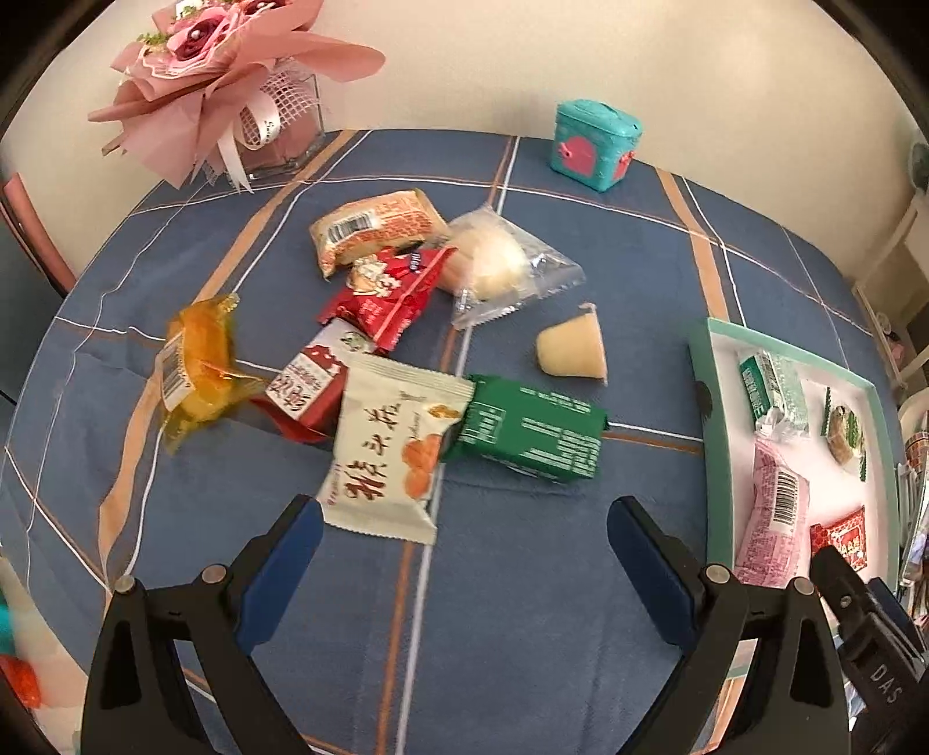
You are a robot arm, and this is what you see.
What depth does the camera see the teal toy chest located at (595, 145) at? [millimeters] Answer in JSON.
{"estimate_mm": 263}
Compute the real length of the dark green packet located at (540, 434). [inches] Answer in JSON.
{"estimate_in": 2.6}
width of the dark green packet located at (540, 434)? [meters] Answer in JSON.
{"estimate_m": 0.041}
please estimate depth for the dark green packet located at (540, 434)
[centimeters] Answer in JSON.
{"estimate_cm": 16.5}
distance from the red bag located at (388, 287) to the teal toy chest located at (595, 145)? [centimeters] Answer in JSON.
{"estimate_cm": 26.0}
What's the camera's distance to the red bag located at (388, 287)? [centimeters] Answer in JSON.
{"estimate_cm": 19.0}
